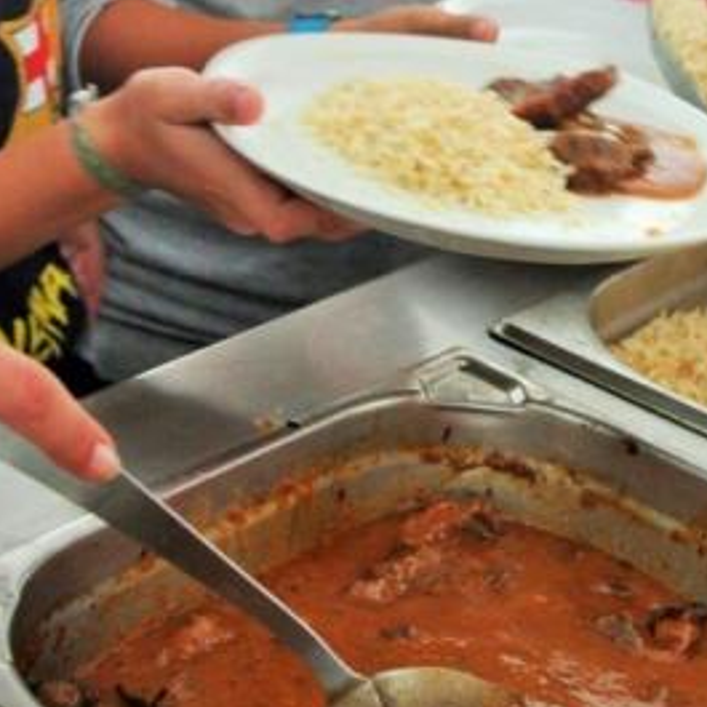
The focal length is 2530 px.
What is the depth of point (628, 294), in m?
1.272
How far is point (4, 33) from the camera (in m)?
1.243
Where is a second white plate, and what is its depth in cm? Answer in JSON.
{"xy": [617, 38], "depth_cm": 144.1}
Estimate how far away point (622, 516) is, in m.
1.131
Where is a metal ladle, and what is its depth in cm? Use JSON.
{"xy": [361, 705], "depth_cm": 97.7}
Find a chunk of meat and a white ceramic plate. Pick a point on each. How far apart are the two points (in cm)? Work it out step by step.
Chunk of meat: pixel (425, 550), depth ≈ 110.7 cm
White ceramic plate: pixel (468, 228), depth ≈ 111.1 cm
Gap across the image ≈ 14.3 cm
Depth gap = 111.1 - 110.7 = 0.4 cm
Distance = √(gap across the image² + depth gap²) = √(14.3² + 0.4²) = 14.3 cm
